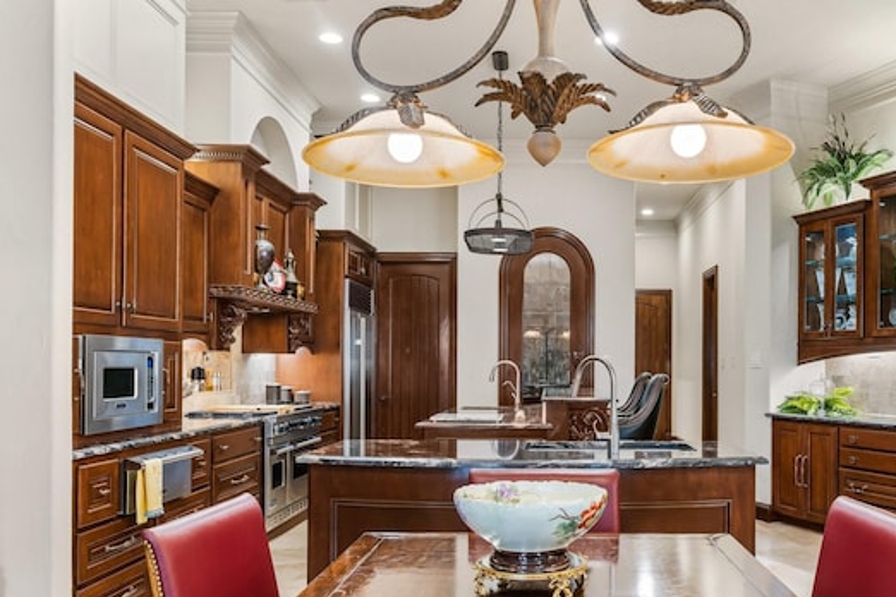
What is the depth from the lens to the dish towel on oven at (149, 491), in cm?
345.3
